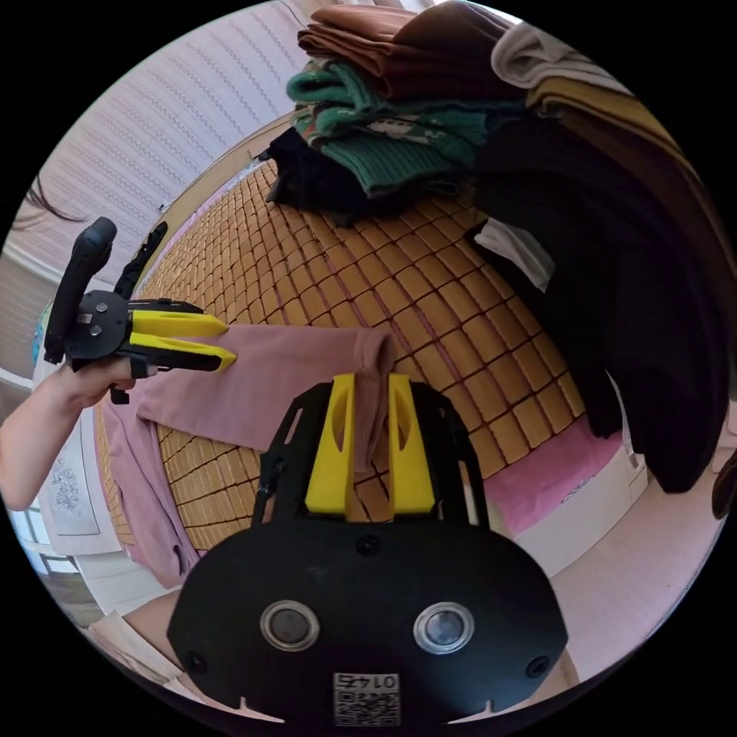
The spot at (223, 280) lies at roughly 291 millimetres from the camera.
Out of the spot at (517, 481) and the spot at (468, 220), closest to the camera is the spot at (517, 481).
The range from the camera to the spot at (421, 492) is 61 millimetres.
The distance between the lens and the spot at (417, 473) is 67 millimetres.
The segment joining the spot at (468, 220) and the spot at (421, 492) has a length of 259 millimetres.
